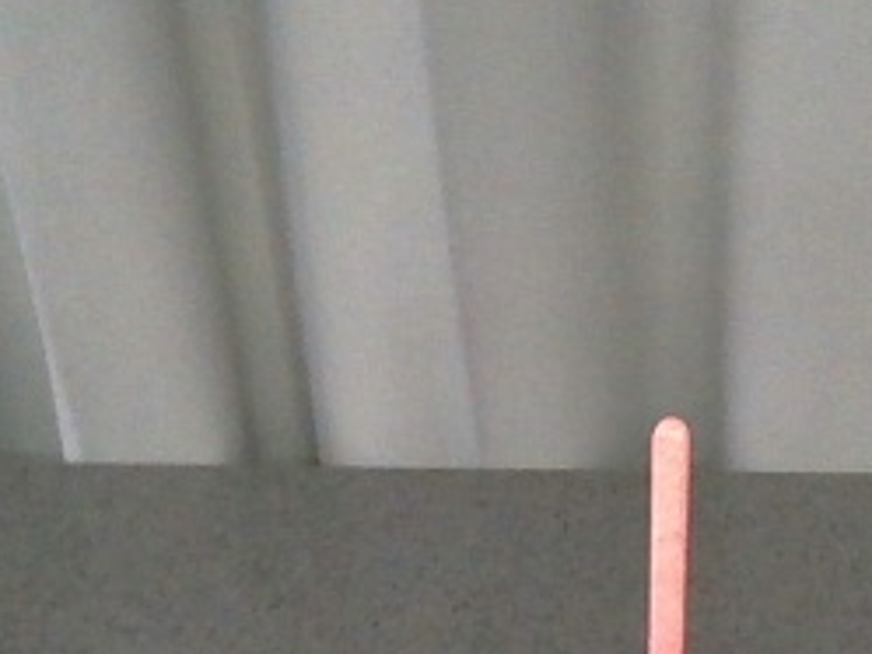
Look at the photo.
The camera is 34 centimeters above the table.
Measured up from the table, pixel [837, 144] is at 16 centimeters.
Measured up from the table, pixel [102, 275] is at 10 centimeters.
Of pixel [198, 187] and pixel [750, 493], pixel [198, 187] is higher.
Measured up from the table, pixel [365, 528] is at 0 centimeters.
